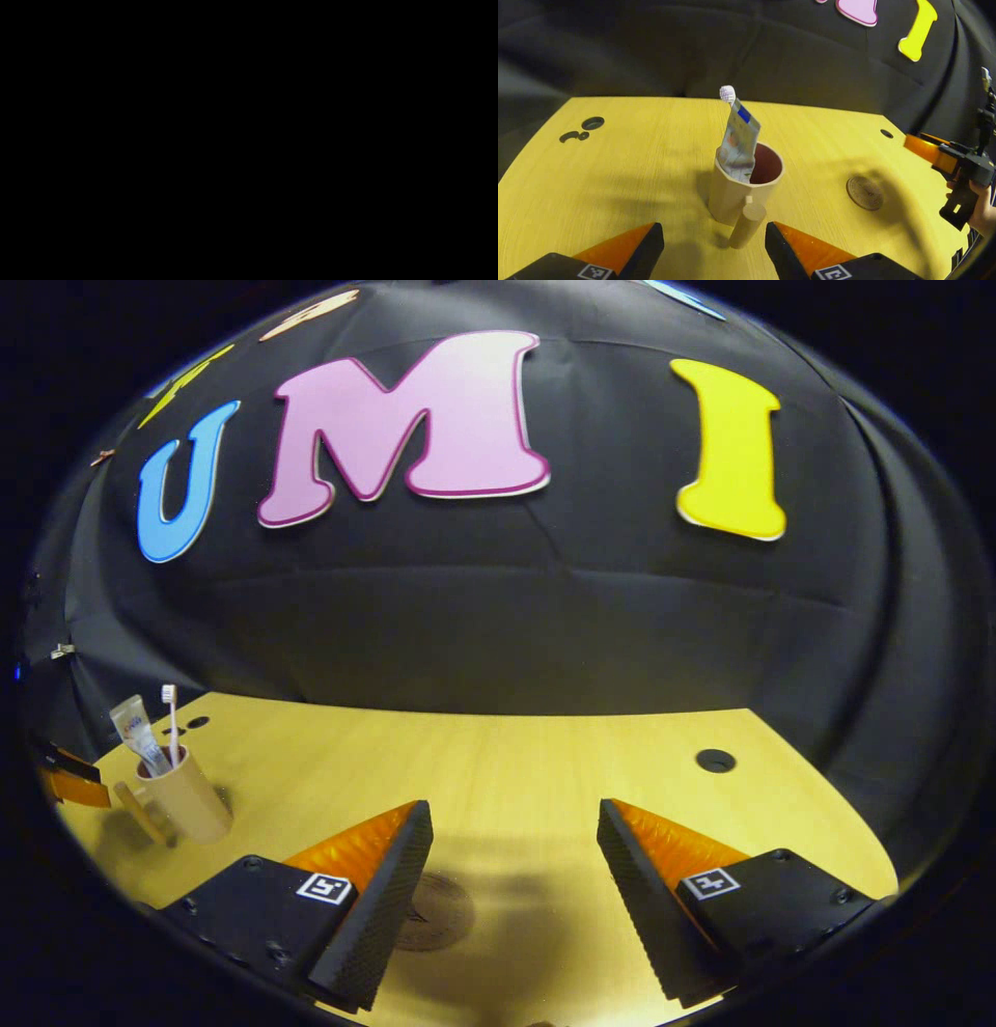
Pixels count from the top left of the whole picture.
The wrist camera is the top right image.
Q: Which lies at a shorter distance from the camera: the cup seen at 737,190 or the surface at 831,252?
(a) the surface at 831,252 (b) the cup seen at 737,190
A: (a)
Q: How far away does the surface at 869,102 sit from the point where this was shot?
(a) 30.0 cm (b) 61.0 cm (c) 124.0 cm (d) 14.8 cm
A: (b)
Q: The surface at 547,129 — depth?
(a) 15.5 cm (b) 50.5 cm (c) 27.9 cm (d) 8.5 cm
A: (c)
